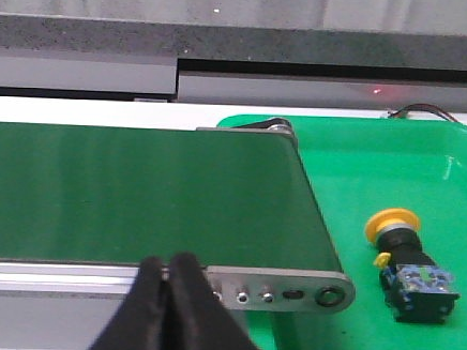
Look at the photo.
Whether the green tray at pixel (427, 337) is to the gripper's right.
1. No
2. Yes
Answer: 2
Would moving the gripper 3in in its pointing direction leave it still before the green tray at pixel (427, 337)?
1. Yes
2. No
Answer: 1
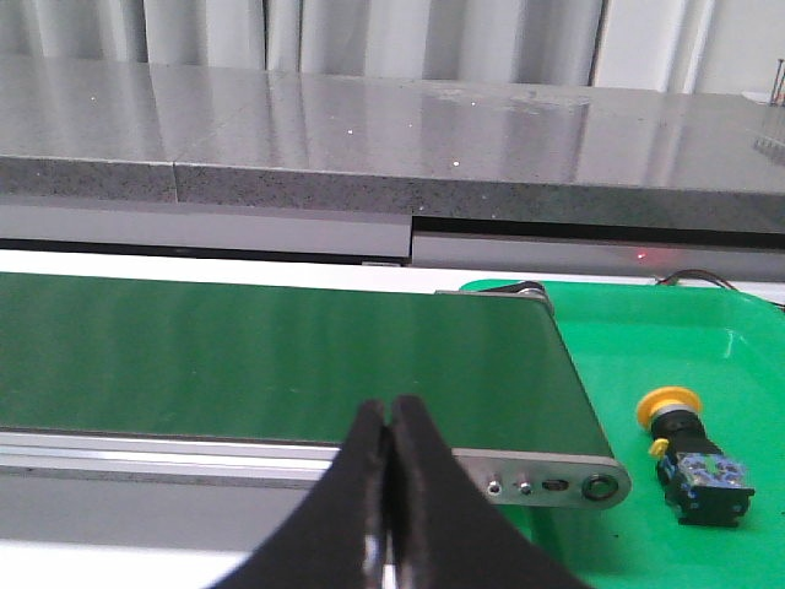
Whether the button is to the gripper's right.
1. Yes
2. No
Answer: 1
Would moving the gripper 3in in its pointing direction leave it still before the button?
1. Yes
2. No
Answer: 1
